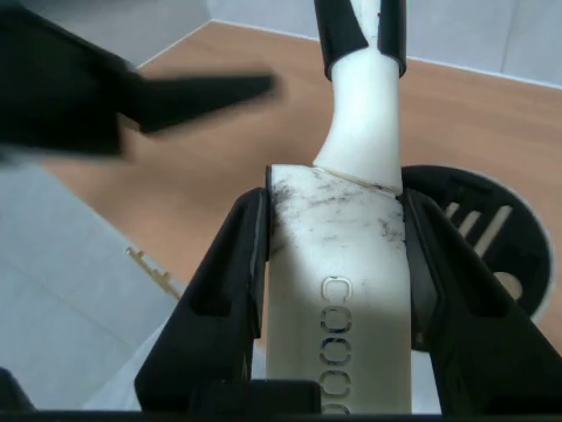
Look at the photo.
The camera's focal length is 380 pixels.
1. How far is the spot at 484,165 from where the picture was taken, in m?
approximately 0.548 m
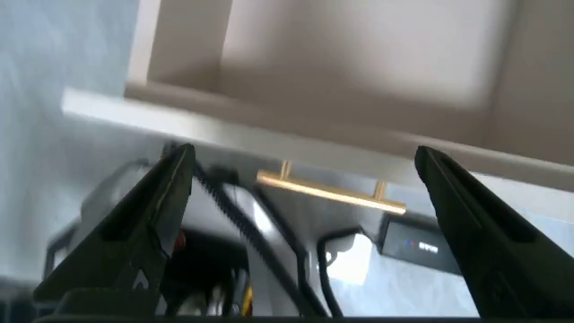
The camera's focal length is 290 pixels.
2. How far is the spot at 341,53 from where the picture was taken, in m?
approximately 0.359 m
